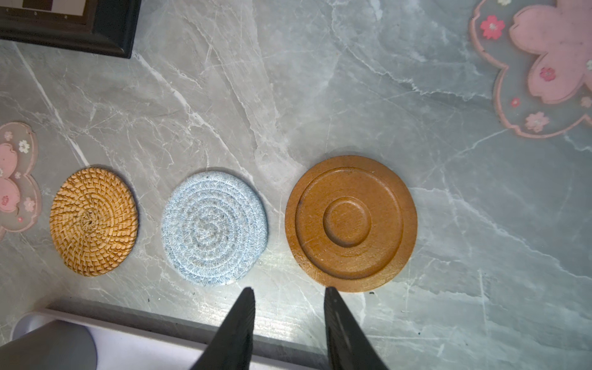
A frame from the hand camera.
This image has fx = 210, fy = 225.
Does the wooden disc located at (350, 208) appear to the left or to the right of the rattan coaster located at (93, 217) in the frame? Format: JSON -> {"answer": "right"}
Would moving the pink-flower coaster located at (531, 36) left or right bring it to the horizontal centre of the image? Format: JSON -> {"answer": "left"}
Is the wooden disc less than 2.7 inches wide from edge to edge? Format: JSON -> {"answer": false}
